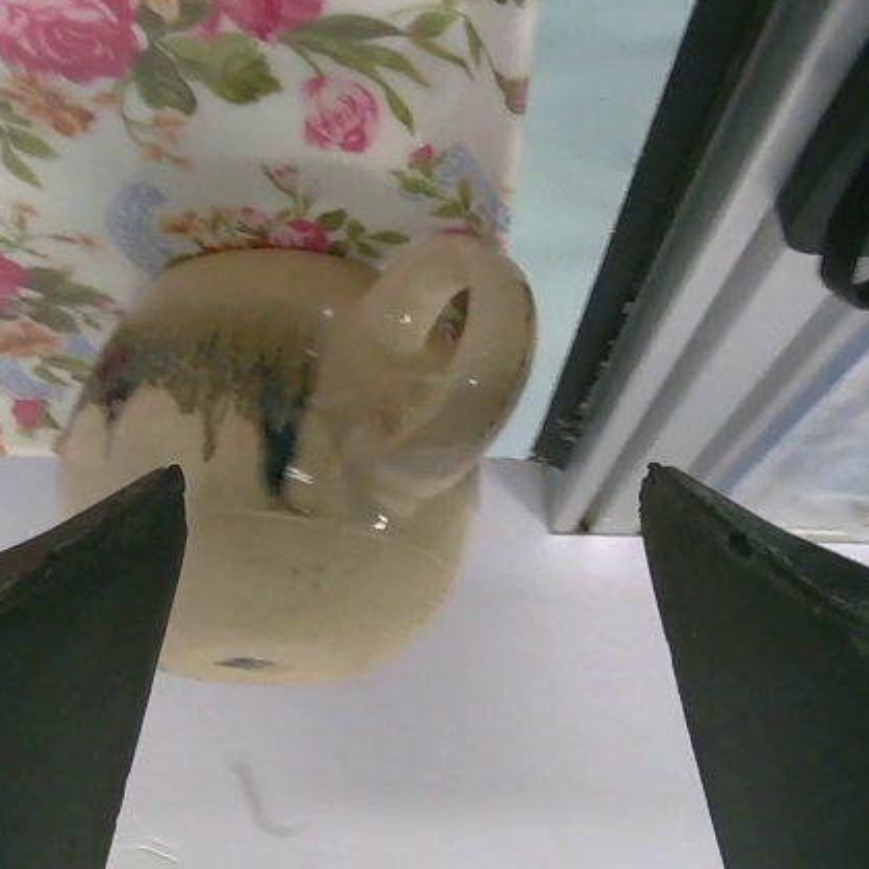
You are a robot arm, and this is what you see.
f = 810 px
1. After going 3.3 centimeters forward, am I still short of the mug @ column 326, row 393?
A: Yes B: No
B: No
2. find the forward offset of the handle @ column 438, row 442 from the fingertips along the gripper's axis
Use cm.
0.6 centimeters
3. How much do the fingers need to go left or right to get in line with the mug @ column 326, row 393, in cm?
left 1.8 centimeters
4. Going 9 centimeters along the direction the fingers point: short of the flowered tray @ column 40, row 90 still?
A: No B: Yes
A: No
